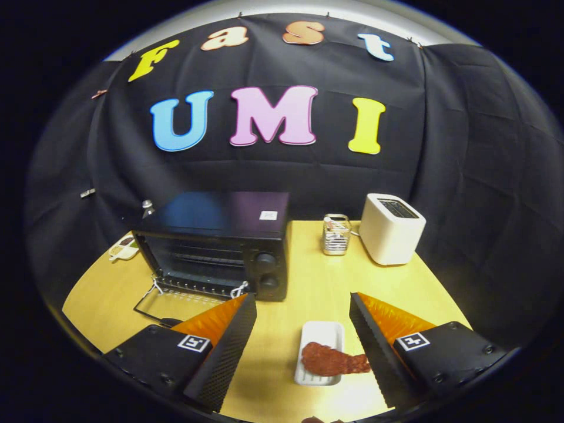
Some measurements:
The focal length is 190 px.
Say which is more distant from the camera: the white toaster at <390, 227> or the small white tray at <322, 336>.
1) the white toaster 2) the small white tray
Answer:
1
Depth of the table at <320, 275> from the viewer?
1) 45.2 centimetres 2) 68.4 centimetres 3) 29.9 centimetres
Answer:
1
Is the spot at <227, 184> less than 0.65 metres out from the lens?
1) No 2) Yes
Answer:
1
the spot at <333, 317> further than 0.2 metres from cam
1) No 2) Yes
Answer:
2
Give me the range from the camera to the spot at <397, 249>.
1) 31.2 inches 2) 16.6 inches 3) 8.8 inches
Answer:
2
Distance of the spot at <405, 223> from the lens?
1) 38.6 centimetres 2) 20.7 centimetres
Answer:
1
